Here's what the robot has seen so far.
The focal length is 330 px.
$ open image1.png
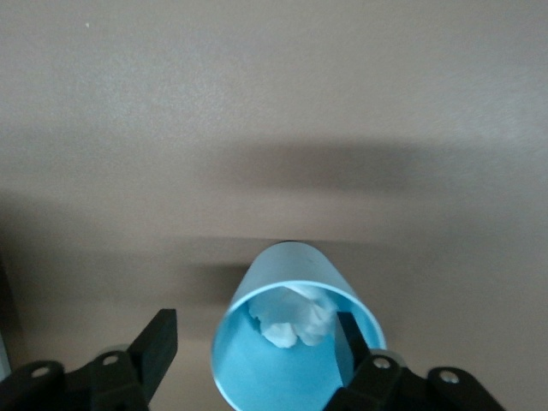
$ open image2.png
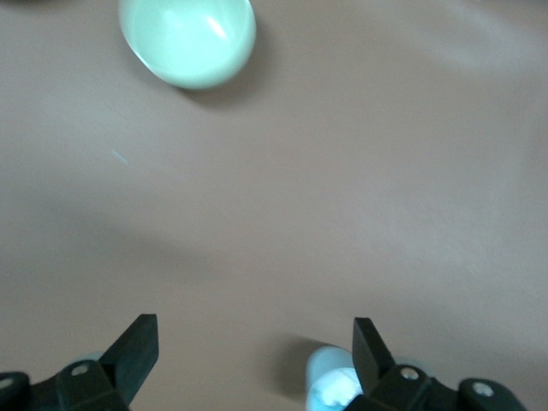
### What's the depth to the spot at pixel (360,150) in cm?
40.7 centimeters

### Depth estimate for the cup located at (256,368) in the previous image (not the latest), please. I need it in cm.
18.3 centimeters

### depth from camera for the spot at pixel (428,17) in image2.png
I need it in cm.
41.0 centimeters

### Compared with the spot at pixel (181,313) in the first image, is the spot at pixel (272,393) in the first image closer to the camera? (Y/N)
Y

